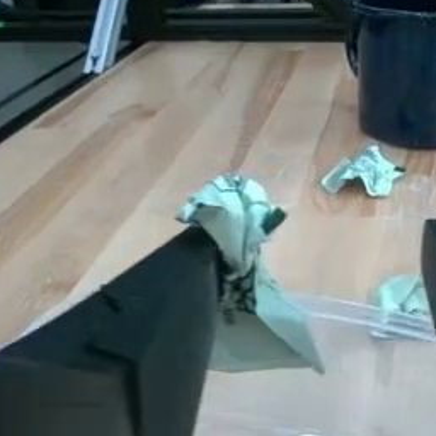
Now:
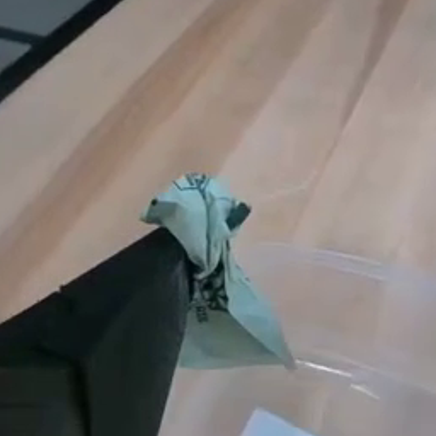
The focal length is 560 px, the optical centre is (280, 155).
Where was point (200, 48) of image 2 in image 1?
[74, 173]
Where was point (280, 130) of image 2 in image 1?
[148, 229]
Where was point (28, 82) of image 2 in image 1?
out of view
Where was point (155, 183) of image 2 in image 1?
[22, 289]
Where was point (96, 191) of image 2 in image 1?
out of view
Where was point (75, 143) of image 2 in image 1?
out of view
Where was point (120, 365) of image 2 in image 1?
on the gripper
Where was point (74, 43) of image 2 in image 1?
out of view
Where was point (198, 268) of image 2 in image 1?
on the gripper
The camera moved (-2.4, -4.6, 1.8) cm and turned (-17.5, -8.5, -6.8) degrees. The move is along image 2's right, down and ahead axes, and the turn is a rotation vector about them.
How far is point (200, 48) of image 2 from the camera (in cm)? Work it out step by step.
Same point in image 1: (74, 173)
Lens distortion: small
Without the rotation = (74, 173) rotated by (17.5, 8.5, 6.8) degrees = (167, -19)
Disparity in y = -19 - 48 = -67 px
Pixels from centre = -19 - 155 = -174 px
Depth = (focal length · move down - pixels from centre · move ahead) / disparity = (560 · (-4.6) - (-174) · 1.8) / (-67) = (-2576 - (-313.2)) / (-67) = -2262.8 / (-67) = 33.8 cm
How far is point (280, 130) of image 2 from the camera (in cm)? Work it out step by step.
Same point in image 1: (148, 229)
Lens distortion: small
Without the rotation = (148, 229) rotated by (17.5, 8.5, 6.8) degrees = (235, 46)
Disparity in y = 46 - 130 = -84 px
Pixels from centre = 46 - 155 = -109 px
Depth = (focal length · move down - pixels from centre · move ahead) / disparity = (560 · (-4.6) - (-109) · 1.8) / (-84) = (-2576 - (-196.2)) / (-84) = -2379.8 / (-84) = 28.3 cm
